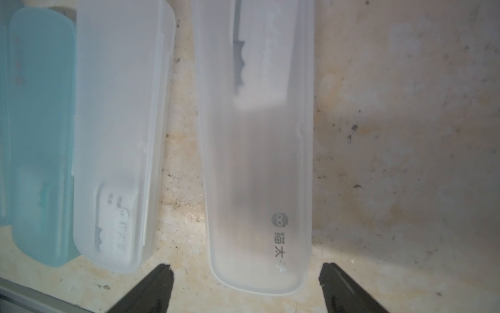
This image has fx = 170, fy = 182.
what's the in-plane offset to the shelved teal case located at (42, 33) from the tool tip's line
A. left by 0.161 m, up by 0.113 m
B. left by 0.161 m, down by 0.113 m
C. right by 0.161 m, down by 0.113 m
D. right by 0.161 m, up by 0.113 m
A
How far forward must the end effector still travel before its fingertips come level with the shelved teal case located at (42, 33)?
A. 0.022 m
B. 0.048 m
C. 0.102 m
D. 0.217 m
C
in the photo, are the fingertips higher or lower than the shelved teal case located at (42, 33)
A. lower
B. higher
A
